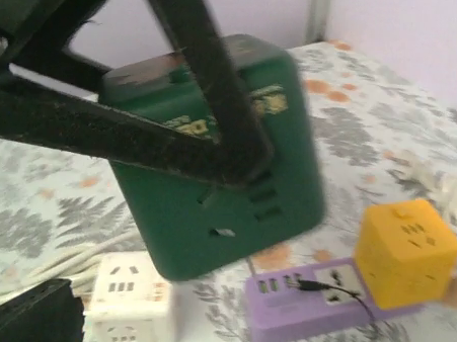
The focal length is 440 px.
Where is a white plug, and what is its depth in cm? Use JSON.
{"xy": [130, 313], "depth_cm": 30.3}
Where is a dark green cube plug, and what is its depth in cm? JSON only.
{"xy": [207, 225], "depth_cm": 12.3}
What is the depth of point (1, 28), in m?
0.077
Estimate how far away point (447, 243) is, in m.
0.326
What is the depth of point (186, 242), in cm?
12.3
